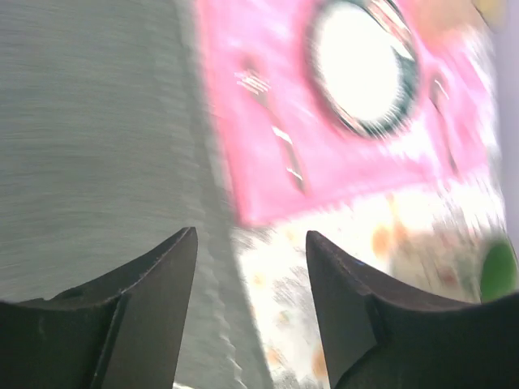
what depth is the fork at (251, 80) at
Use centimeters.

33.0

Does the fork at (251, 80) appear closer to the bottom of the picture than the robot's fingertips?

no

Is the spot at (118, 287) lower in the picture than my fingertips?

yes

